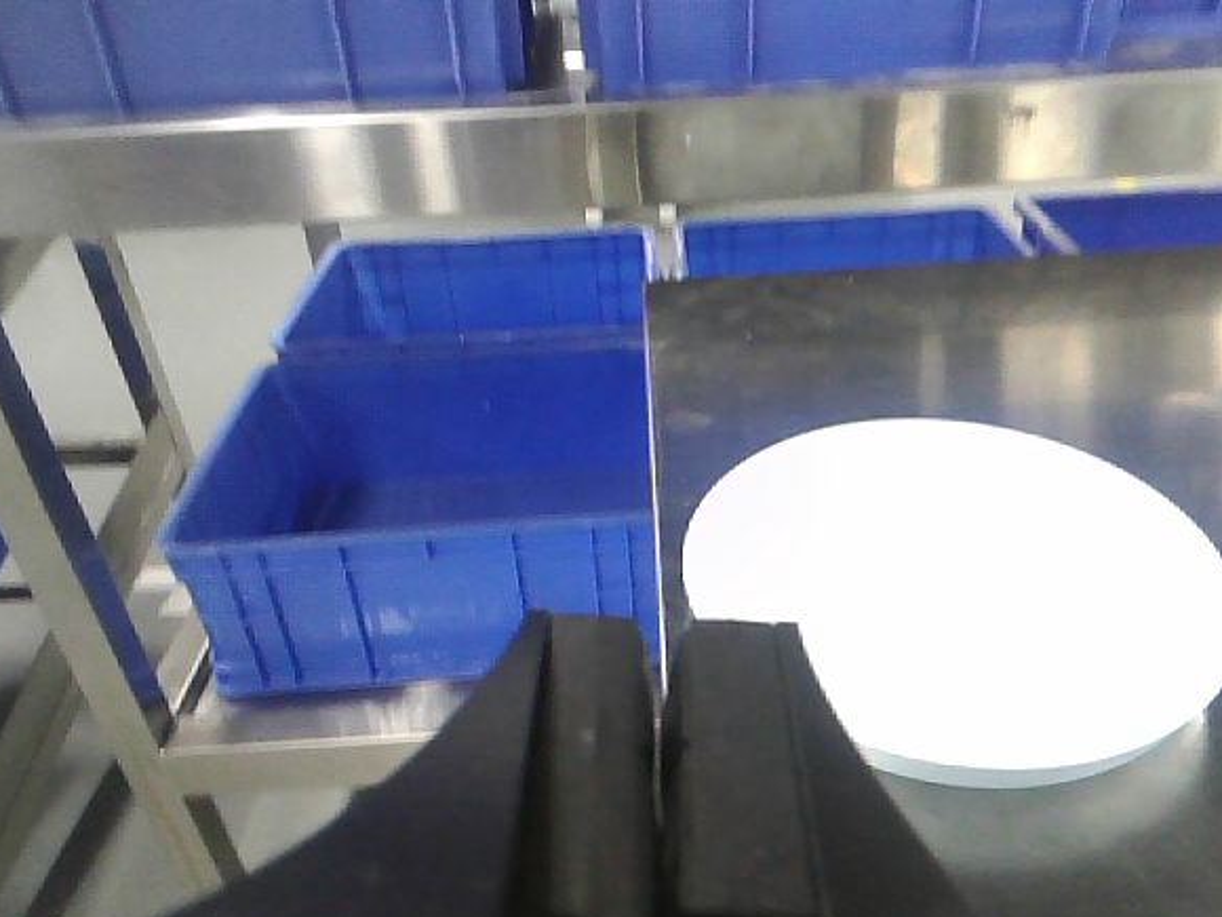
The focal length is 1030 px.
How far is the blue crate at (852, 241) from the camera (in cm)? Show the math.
Real span ≈ 38.1 cm
Opposite edges: (685, 250), (1005, 234)
Span in pixels = √((1005 − 685)² + (250 − 234)²) = 320 px
Depth = focal length × real span / span in pixels = 1030 × 38.1 / 320 = 122.6 cm
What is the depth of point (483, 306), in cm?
149.8
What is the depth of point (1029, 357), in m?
0.528
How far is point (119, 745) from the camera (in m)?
0.879
